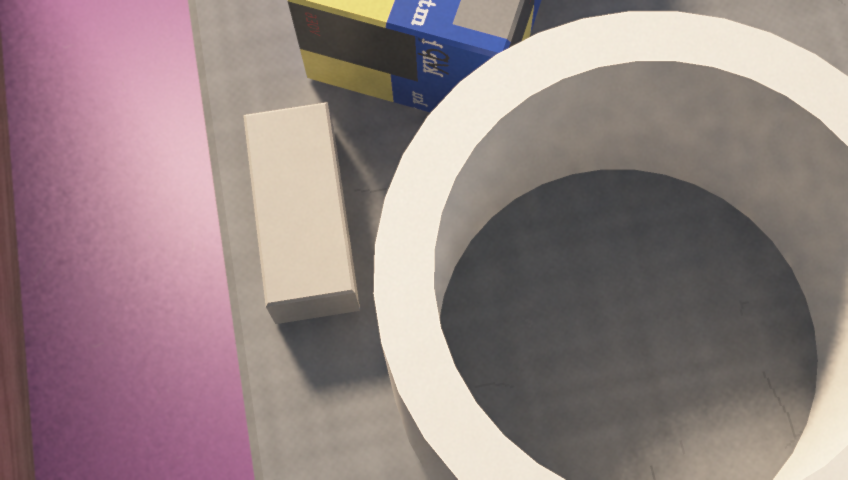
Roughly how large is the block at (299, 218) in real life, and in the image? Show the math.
True size ≈ 4.3 cm
Edge pixels: (284, 109), (314, 317)
Size in the image = sqrt((314 - 284)^2 + (317 - 109)^2) = 210 px
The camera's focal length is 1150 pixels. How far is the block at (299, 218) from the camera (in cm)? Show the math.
Distance = focal length * true size / size in the image = 1150 * 4.3 / 210 = 23.5 cm
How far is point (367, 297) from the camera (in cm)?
23.5
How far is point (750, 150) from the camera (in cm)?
21.7
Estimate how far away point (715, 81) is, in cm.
20.1
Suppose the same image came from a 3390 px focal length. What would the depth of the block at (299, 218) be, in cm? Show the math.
Distance = focal length * true size / size in the image = 3390 * 4.3 / 210 = 69.4 cm
